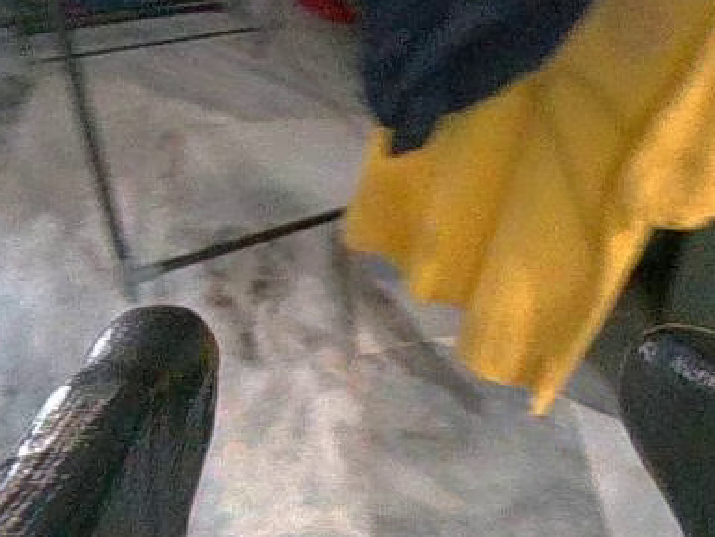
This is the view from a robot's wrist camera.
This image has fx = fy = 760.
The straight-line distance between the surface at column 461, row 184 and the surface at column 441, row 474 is 36.6 cm.
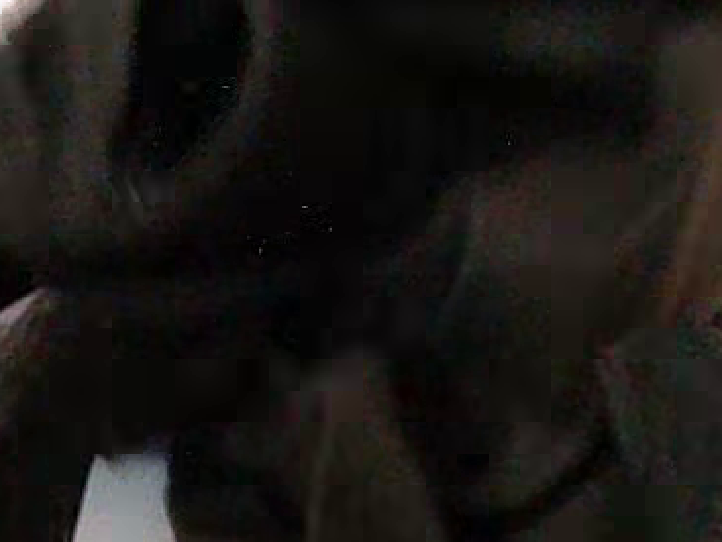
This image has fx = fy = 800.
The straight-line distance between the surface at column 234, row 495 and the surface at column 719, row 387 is 8.2 cm.
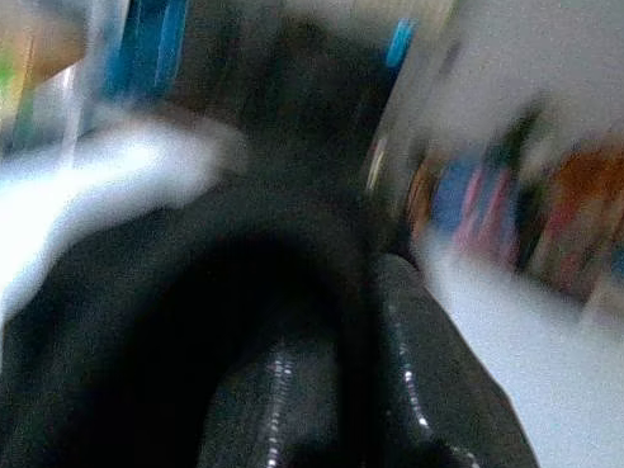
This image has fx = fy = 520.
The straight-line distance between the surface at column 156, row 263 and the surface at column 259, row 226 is 1.5 cm.
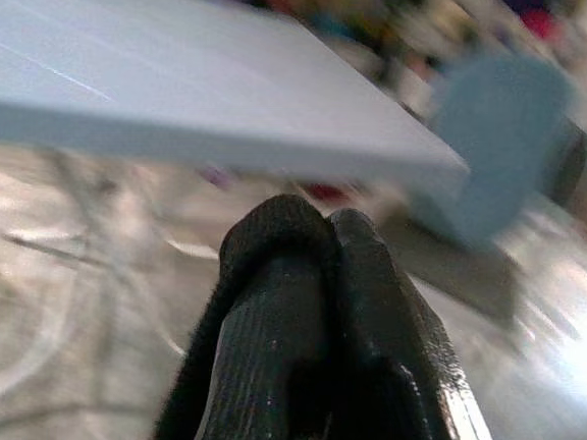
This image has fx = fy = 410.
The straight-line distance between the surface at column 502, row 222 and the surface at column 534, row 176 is 11.6 cm.
